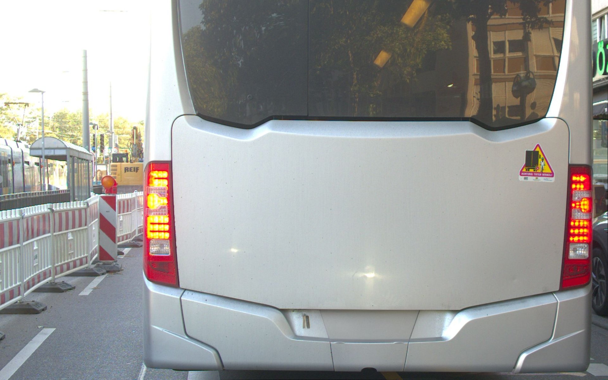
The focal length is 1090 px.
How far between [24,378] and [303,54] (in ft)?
11.7

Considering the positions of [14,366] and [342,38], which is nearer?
[342,38]

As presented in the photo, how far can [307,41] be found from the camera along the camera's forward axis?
588 centimetres

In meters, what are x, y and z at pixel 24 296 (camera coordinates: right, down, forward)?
(-2.94, 1.17, 11.50)

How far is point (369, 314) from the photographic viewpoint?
585 cm

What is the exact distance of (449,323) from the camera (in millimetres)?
5899

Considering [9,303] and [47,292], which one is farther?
[47,292]

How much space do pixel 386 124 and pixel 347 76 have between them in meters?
0.34

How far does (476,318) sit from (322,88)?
1.49m

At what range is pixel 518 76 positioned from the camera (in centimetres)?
589

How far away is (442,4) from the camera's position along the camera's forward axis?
5839 mm

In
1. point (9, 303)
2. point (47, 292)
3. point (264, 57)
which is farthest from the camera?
point (47, 292)

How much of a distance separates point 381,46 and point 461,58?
0.44 metres

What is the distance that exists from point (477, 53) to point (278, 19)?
1.09 metres

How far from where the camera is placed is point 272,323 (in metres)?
5.83

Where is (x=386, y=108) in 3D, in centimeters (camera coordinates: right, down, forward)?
(46, -42, 586)

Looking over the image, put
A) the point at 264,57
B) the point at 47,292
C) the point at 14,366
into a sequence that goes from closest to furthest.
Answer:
1. the point at 264,57
2. the point at 14,366
3. the point at 47,292

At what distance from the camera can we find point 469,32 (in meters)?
5.87

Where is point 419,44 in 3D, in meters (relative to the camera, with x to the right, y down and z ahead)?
(0.64, -0.76, 5.88)

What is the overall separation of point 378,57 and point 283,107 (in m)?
0.58

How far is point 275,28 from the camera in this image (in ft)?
19.0

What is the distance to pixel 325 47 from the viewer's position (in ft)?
19.3

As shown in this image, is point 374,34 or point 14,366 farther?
point 14,366
